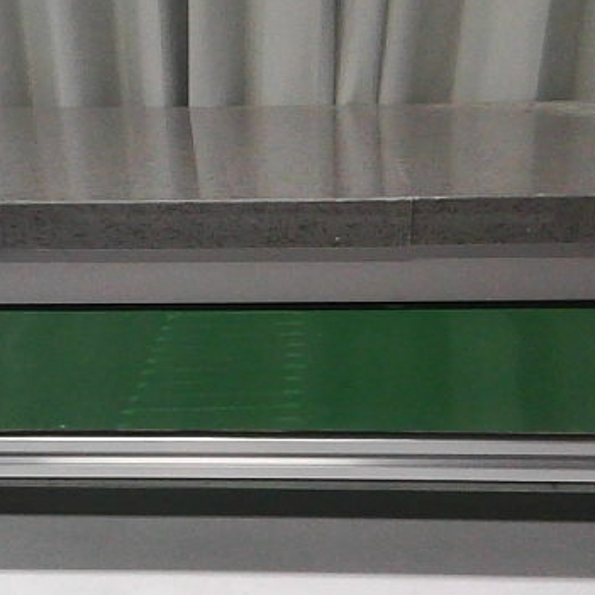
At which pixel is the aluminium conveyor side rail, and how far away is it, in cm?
(166, 460), 36.7 cm
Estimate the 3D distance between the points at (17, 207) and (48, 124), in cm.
71.0
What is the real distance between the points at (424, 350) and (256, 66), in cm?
93.3
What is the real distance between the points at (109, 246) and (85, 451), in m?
0.343
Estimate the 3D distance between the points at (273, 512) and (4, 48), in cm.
109.4
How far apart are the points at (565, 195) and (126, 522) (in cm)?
42.7
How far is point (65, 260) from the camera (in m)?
0.687
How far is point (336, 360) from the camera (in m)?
0.420
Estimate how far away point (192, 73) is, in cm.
122.0
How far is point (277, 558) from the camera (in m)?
0.388
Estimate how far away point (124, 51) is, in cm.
129.0
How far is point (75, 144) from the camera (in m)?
1.259
